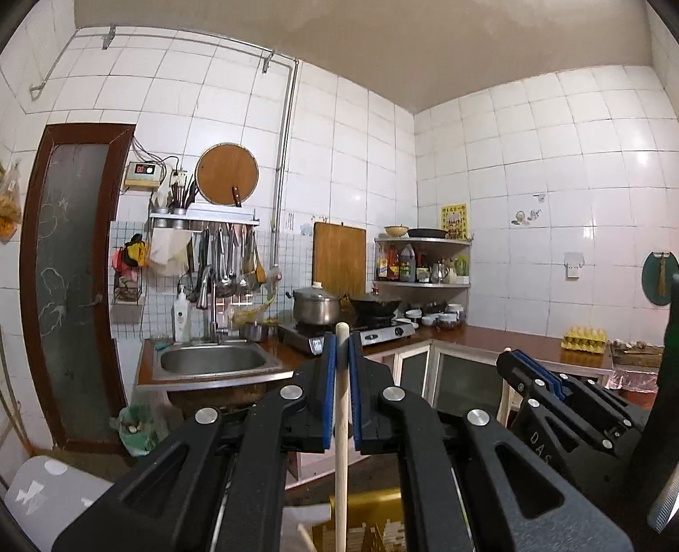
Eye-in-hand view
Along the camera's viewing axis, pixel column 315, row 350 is 112 centimeters out.
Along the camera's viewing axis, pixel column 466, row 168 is 190 centimeters out.
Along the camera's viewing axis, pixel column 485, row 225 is 180 centimeters out.
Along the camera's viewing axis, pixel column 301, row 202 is 164 centimeters out.
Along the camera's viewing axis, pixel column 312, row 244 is 169 centimeters out.
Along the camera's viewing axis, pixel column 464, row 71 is 149 centimeters out.
